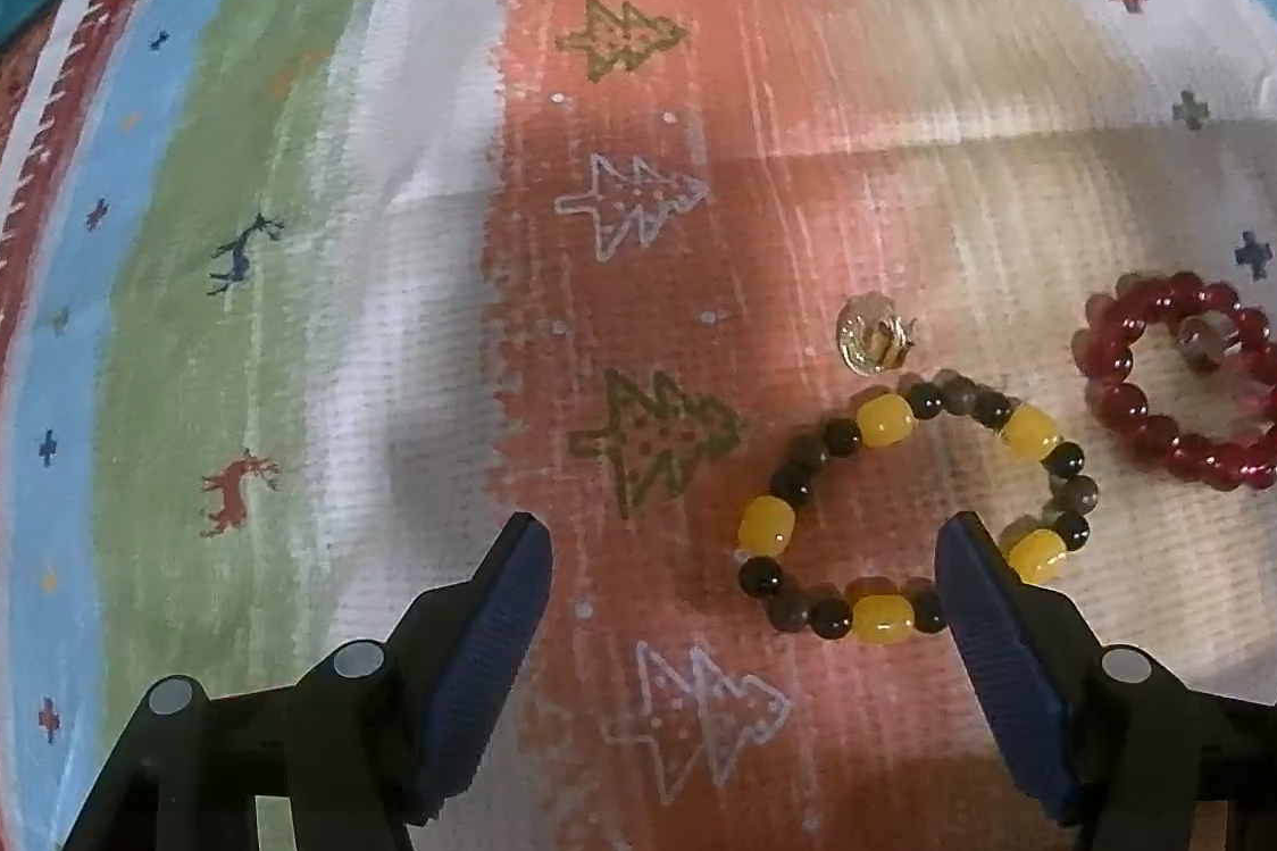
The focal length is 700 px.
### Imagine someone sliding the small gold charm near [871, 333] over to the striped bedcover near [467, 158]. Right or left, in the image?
left

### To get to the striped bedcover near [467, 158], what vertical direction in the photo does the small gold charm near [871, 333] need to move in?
up

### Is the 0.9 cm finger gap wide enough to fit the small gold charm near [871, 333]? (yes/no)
no

